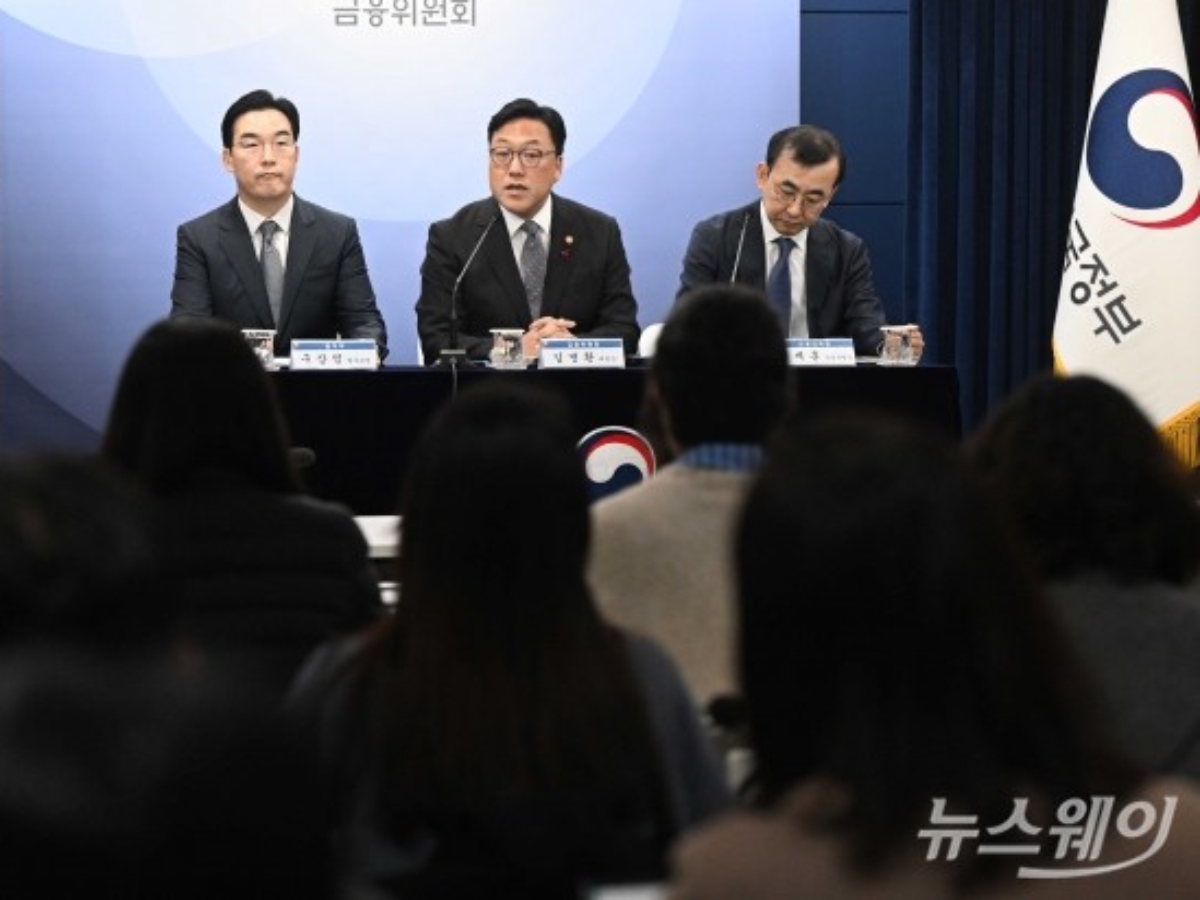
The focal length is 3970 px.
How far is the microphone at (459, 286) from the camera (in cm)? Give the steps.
Opposite edges: (484, 225), (456, 363)
Real span parallel to the image plane ≈ 36.3 cm
Span in the image = √((484 - 456)² + (363 - 225)²) = 141 px
Distance from the camera = focal length · real span / span in the image = 3970 · 36.3 / 141 = 1022.1 cm
